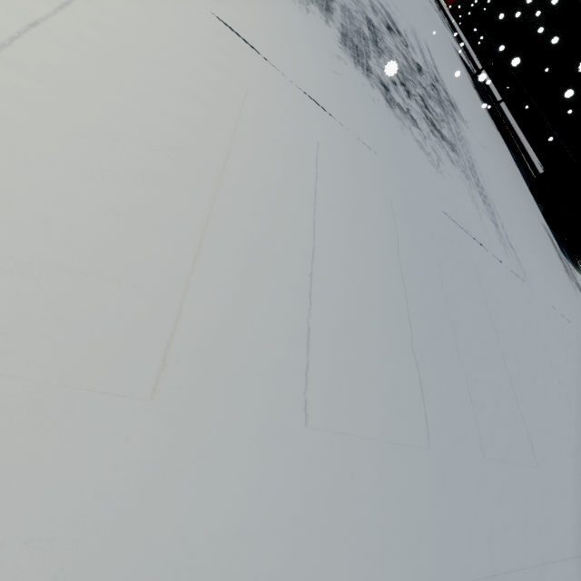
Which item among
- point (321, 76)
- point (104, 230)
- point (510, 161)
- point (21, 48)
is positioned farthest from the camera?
point (510, 161)

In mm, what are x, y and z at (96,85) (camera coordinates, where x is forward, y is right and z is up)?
(1172, -782, 826)

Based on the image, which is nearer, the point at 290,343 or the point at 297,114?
the point at 290,343

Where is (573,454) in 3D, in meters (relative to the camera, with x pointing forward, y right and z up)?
(2.72, 2.64, -1.53)

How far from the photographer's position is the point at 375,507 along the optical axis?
1174 mm

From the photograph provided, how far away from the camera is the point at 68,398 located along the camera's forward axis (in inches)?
29.6

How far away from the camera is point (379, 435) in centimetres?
133

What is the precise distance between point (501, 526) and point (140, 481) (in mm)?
1962

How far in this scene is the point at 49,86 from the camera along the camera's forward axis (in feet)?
3.46

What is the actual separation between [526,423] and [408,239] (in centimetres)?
176

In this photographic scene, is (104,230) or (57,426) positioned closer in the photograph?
(57,426)

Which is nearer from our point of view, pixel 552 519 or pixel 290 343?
pixel 290 343

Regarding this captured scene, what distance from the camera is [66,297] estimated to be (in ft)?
2.73

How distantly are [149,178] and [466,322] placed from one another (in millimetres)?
2506

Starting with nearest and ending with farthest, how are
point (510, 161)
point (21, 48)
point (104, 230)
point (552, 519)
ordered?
point (104, 230) → point (21, 48) → point (552, 519) → point (510, 161)

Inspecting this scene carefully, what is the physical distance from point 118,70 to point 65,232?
0.88 meters

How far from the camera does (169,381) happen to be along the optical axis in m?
0.91

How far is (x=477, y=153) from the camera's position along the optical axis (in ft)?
20.8

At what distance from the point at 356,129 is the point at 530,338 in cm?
303

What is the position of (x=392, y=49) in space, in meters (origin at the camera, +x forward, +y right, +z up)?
(5.21, 1.83, 4.33)

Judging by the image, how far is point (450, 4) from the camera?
105ft

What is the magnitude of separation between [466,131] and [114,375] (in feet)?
27.2

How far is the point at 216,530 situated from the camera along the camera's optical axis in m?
0.83
